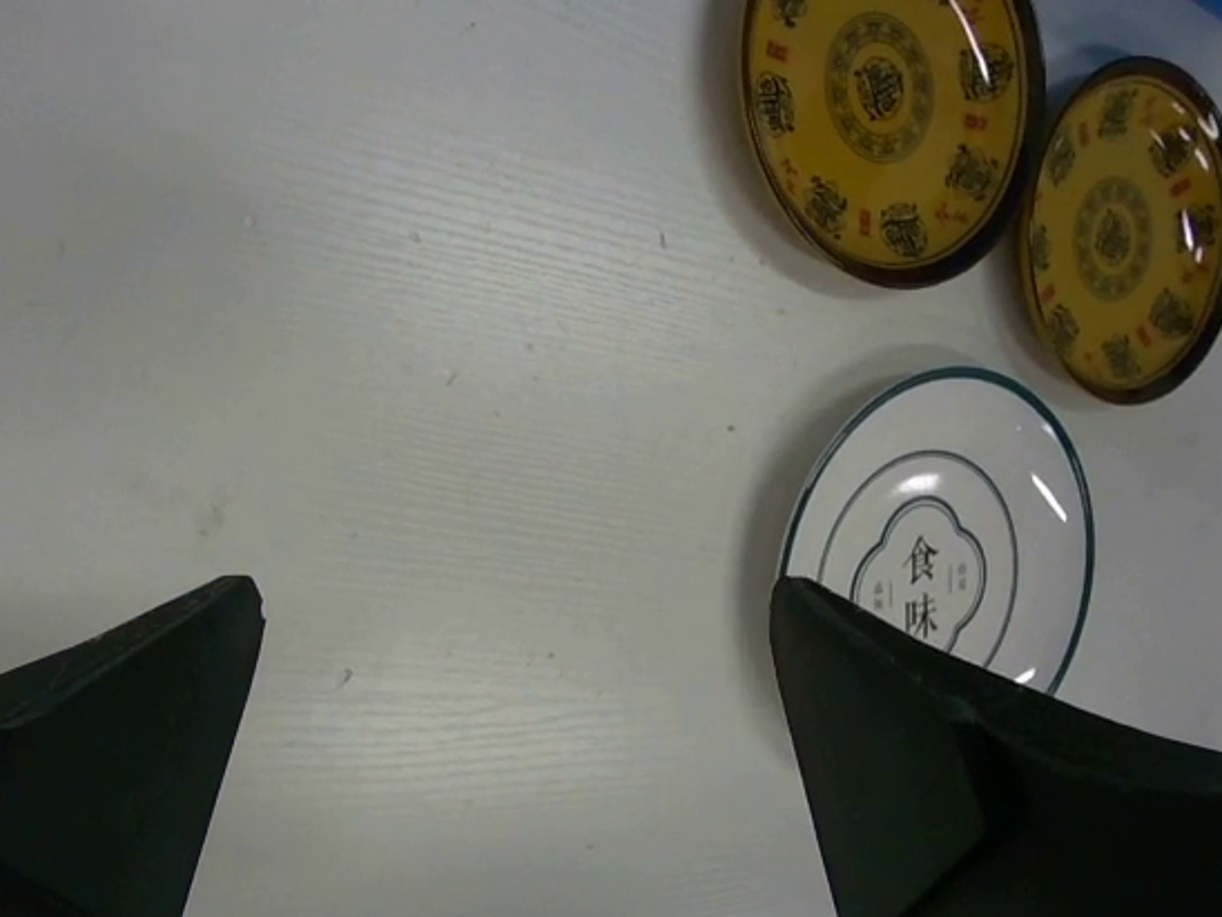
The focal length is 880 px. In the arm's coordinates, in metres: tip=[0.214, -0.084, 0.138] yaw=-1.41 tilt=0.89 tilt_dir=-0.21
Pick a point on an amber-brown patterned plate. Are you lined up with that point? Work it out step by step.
Amber-brown patterned plate: pixel (1131, 219)
Spot straight below the gripper: (367, 519)
Gap right in the picture: about 0.356 m
Gap up in the picture: about 0.124 m
Picture right, in the arm's axes = (cos(yaw), sin(yaw)) = (cos(-1.41), sin(-1.41)) = (0.160, -0.987)
Picture up, in the arm's axes = (-sin(yaw), cos(yaw)) = (0.987, 0.160)
Move = gap right * picture right + gap up * picture up = 0.356 * (0.160, -0.987) + 0.124 * (0.987, 0.160) = (0.179, -0.332) m
Target = tip + move = (0.214, -0.084) + (0.179, -0.332) = (0.393, -0.416) m
Length of the move = sqrt(0.179^2 + (-0.332)^2) = 0.377 m
Lined up (within 0.02 m)? 0.377 >= 0.02, so no
